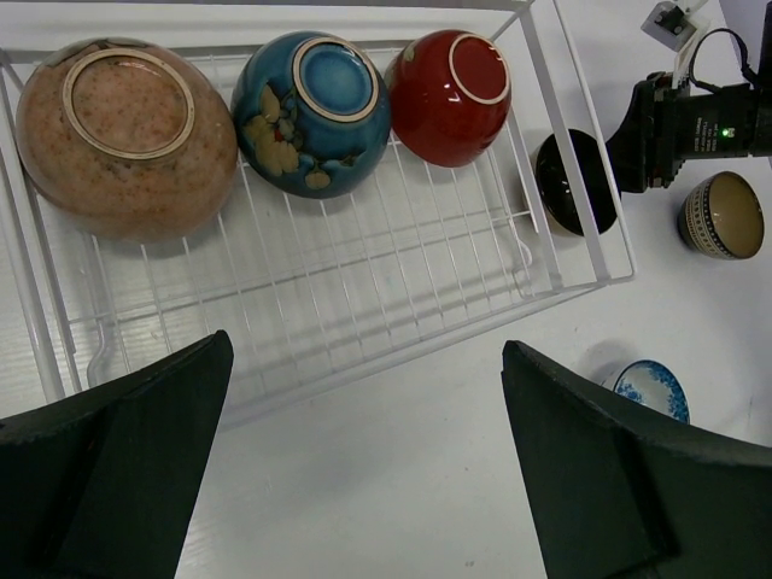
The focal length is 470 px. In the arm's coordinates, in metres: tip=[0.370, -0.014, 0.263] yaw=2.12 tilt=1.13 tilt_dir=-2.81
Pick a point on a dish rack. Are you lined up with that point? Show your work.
Dish rack: pixel (328, 292)
Where the gripper would land if it went straight down: (251, 372)
Gap right in the image ≈ 0.062 m
Gap up in the image ≈ 0.070 m
Image right, in the arm's axes = (cos(yaw), sin(yaw)) = (cos(2.12), sin(2.12)) = (-0.522, 0.853)
Image up, in the arm's axes = (-sin(yaw), cos(yaw)) = (-0.853, -0.522)
Move = gap right × image right + gap up × image up = 0.062 × (-0.522, 0.853) + 0.070 × (-0.853, -0.522) = (-0.092, 0.016) m
New position = tip + move = (0.370, -0.014) + (-0.092, 0.016) = (0.278, 0.002) m
Length of the move = √((-0.092)² + 0.016²) = 0.093 m
Lined up (within 0.02 m)? 0.093 ≥ 0.02, so no
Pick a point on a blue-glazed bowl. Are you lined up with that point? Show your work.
Blue-glazed bowl: pixel (309, 107)
Where the gripper would land if it went straight down: (251, 372)
Gap right in the image ≈ 0.010 m
Gap up in the image ≈ 0.166 m
Image right, in the arm's axes = (cos(yaw), sin(yaw)) = (cos(2.12), sin(2.12)) = (-0.522, 0.853)
Image up, in the arm's axes = (-sin(yaw), cos(yaw)) = (-0.853, -0.522)
Move = gap right × image right + gap up × image up = 0.010 × (-0.522, 0.853) + 0.166 × (-0.853, -0.522) = (-0.147, -0.078) m
New position = tip + move = (0.370, -0.014) + (-0.147, -0.078) = (0.223, -0.092) m
Length of the move = √((-0.147)² + (-0.078)²) = 0.166 m
Lined up (within 0.02 m)? 0.166 ≥ 0.02, so no
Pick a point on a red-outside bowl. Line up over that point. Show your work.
Red-outside bowl: pixel (449, 79)
Where the gripper would land if it went straight down: (251, 372)
Gap right in the image ≈ 0.118 m
Gap up in the image ≈ 0.222 m
Image right, in the arm's axes = (cos(yaw), sin(yaw)) = (cos(2.12), sin(2.12)) = (-0.522, 0.853)
Image up, in the arm's axes = (-sin(yaw), cos(yaw)) = (-0.853, -0.522)
Move = gap right × image right + gap up × image up = 0.118 × (-0.522, 0.853) + 0.222 × (-0.853, -0.522) = (-0.251, -0.015) m
New position = tip + move = (0.370, -0.014) + (-0.251, -0.015) = (0.119, -0.029) m
Length of the move = √((-0.251)² + (-0.015)²) = 0.251 m
Lined up before moving (within 0.02 m)? 0.251 ≥ 0.02, so no
